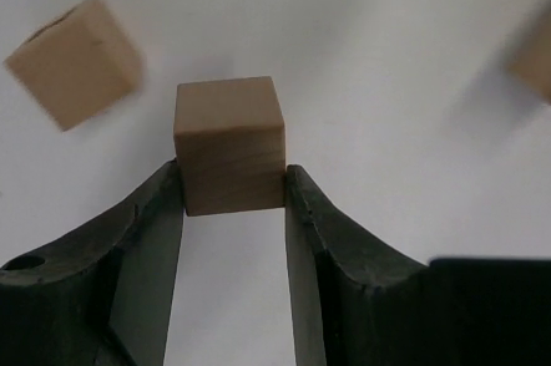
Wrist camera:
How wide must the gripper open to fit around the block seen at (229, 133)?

1.2 in.

